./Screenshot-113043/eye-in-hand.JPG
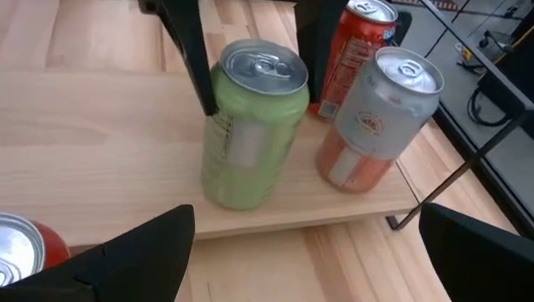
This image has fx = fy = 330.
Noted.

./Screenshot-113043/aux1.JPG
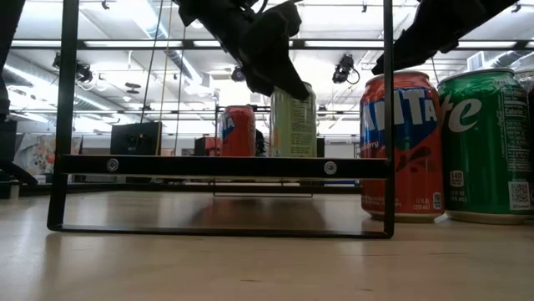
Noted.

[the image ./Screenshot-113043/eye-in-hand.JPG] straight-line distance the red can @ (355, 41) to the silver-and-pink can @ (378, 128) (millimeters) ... 93
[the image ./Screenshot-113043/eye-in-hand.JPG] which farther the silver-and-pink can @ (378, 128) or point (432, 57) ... point (432, 57)
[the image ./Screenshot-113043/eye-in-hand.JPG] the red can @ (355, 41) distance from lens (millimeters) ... 291
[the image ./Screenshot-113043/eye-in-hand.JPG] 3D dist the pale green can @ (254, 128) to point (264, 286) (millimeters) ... 153
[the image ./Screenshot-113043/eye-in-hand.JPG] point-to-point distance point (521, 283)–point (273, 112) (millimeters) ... 149
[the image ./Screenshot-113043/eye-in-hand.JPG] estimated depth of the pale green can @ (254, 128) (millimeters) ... 202
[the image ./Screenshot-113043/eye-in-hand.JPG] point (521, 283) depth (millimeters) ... 65
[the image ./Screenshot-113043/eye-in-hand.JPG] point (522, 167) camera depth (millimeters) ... 1779
